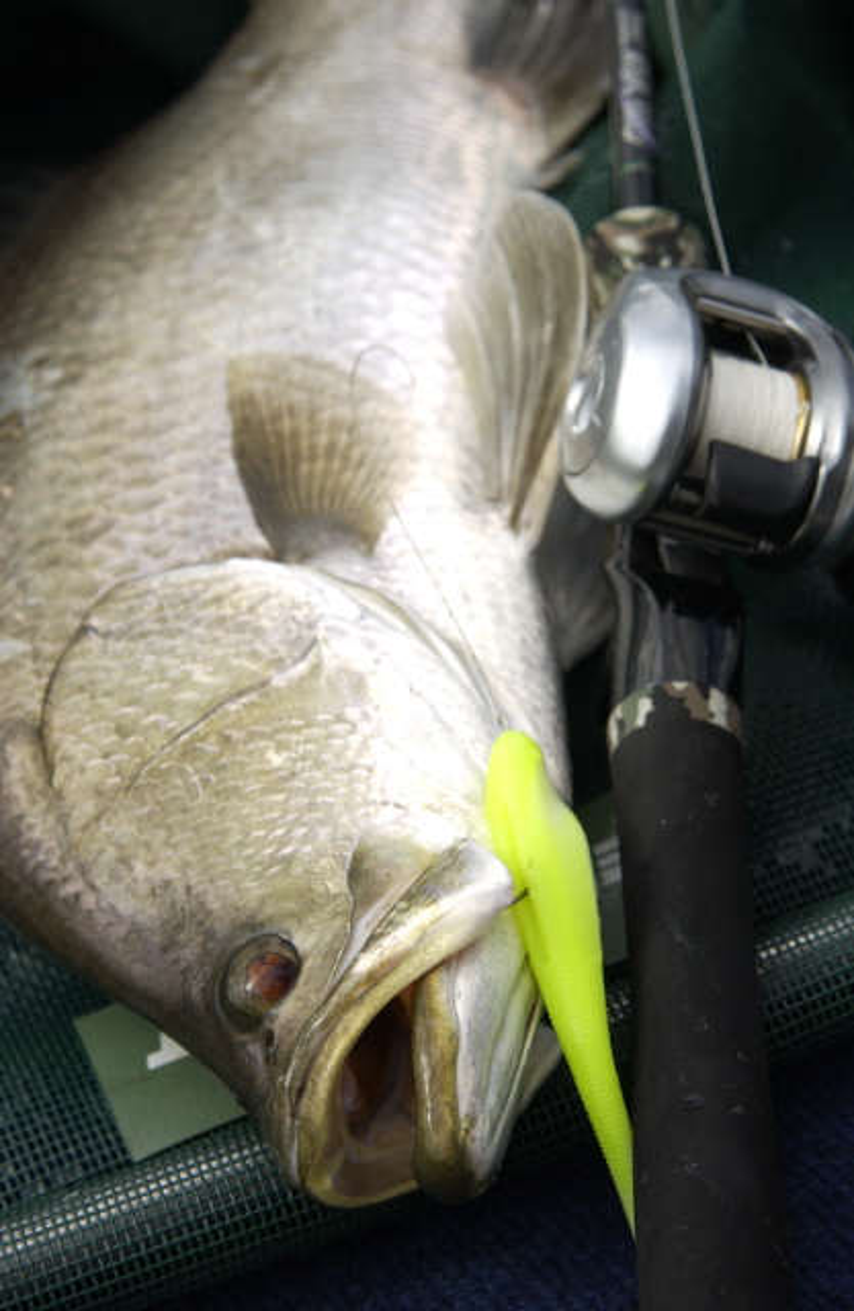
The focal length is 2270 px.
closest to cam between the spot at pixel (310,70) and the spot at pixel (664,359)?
The spot at pixel (664,359)
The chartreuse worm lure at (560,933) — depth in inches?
18.2 inches
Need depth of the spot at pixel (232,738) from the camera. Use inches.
19.6 inches
